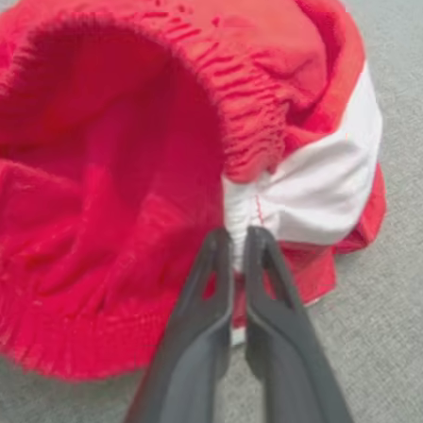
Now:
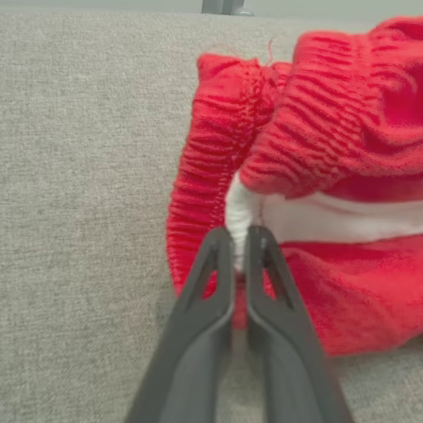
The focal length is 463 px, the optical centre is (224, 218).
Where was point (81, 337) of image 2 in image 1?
out of view
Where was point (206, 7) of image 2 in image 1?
out of view
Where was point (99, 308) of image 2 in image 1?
out of view
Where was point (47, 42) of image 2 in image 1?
out of view
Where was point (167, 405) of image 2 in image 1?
on the gripper
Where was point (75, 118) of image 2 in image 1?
out of view
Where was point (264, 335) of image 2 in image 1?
on the gripper
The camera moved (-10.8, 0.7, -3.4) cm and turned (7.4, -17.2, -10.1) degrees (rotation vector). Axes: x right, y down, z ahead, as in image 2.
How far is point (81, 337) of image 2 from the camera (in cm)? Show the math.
Same point in image 1: out of view, so can't triangulate
Estimated depth: about 14.6 cm
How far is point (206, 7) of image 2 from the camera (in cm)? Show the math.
Same point in image 1: out of view, so can't triangulate
Estimated depth: about 66.3 cm
